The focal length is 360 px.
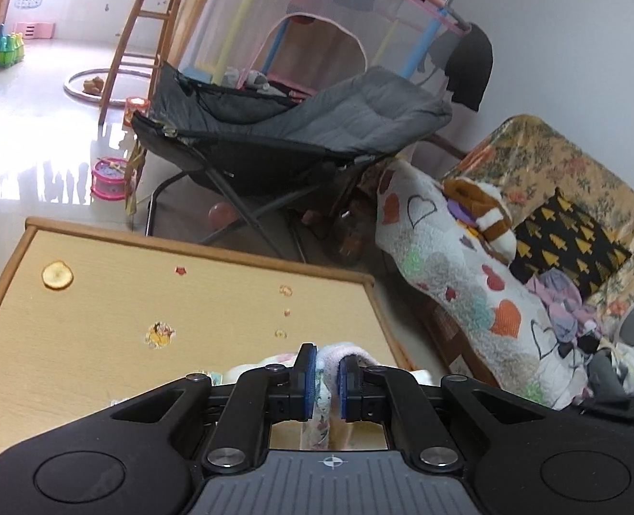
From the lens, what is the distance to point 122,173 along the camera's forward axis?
1175 mm

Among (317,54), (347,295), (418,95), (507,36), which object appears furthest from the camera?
(317,54)

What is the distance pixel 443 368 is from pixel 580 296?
1.856ft

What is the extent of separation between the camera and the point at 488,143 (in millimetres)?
1487

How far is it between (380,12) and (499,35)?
3.275ft

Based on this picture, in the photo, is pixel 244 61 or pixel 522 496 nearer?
pixel 522 496

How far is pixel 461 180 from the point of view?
4.181ft

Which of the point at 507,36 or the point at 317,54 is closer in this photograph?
the point at 507,36

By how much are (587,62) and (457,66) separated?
710mm

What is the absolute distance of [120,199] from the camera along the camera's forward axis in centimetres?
119.7

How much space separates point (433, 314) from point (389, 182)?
525 millimetres

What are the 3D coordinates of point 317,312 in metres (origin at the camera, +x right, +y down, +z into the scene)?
(0.001, 0.071, 0.465)

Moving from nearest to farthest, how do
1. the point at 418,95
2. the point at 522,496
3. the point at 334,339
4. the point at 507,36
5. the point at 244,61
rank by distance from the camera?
the point at 522,496 < the point at 334,339 < the point at 418,95 < the point at 244,61 < the point at 507,36

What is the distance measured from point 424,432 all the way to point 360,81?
1.295 m

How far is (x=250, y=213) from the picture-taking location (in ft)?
2.931

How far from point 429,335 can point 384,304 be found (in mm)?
216

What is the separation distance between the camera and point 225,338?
0.371m

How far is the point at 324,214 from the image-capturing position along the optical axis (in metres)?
1.544

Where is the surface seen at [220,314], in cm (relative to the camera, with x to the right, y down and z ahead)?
(-11.0, 6.4, 39.4)

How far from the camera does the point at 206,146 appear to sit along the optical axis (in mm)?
745

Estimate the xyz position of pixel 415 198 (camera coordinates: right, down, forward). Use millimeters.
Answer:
(337, -204, 1196)

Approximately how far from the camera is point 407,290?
4.695 ft

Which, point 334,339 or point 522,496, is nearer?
point 522,496
